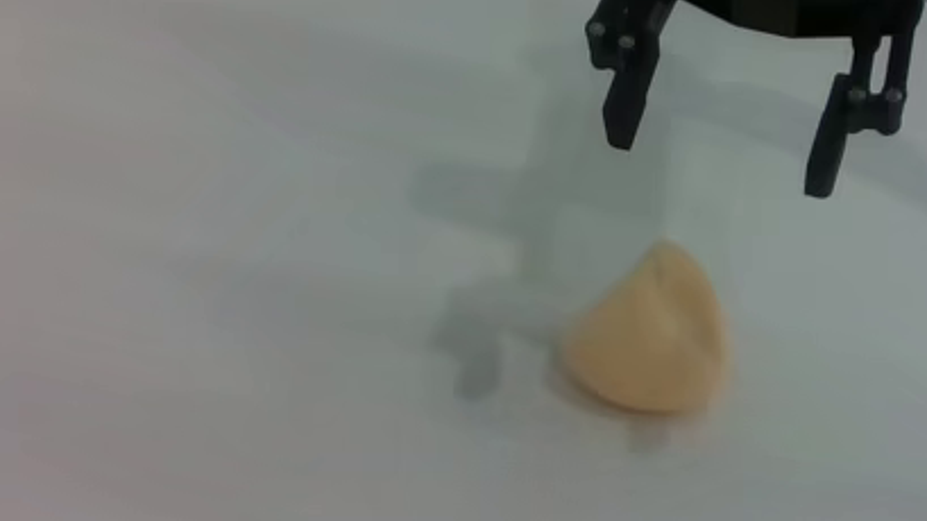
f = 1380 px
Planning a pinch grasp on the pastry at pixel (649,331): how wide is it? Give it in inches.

2.2 in

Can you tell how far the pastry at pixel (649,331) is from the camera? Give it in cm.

46.3 cm

